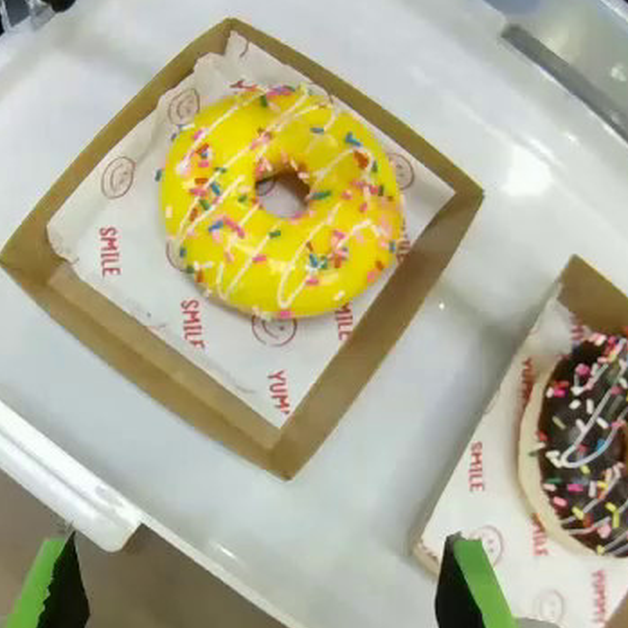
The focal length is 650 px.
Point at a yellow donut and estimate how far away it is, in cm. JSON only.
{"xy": [269, 265], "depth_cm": 22.5}
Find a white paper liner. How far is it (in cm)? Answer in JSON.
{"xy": [105, 229], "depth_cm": 24.7}
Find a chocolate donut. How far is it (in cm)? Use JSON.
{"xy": [609, 436], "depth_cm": 22.2}
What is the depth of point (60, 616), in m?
0.119
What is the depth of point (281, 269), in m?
0.225
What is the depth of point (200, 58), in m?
0.245
